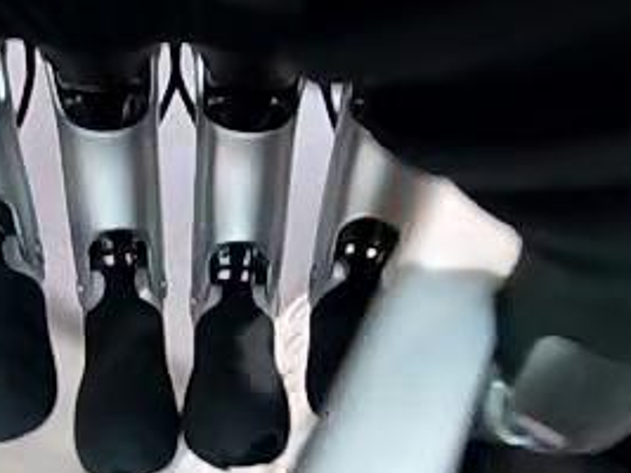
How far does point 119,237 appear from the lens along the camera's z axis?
135 mm

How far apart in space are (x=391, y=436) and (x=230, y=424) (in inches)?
1.24

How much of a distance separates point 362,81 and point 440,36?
1.1 centimetres

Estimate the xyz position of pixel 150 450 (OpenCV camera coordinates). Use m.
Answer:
(-0.029, 0.038, 0.125)

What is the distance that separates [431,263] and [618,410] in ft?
0.11

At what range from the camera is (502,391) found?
11.4cm

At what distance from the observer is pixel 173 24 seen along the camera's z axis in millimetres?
87

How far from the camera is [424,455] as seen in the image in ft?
0.32

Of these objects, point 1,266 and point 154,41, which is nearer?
point 154,41

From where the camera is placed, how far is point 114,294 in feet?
0.45

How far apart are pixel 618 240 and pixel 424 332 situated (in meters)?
0.03

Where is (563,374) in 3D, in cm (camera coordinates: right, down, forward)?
(3.4, 2.0, 10.8)

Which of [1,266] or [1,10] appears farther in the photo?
[1,266]

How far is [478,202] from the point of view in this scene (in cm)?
9.3

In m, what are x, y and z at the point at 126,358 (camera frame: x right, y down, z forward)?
(-0.034, 0.022, 0.130)

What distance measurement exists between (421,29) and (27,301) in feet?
0.30

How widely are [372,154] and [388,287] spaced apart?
2.1 centimetres

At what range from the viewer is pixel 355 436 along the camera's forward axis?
95mm

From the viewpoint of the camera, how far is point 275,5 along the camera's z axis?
2.98 inches

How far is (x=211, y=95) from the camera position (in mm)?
126
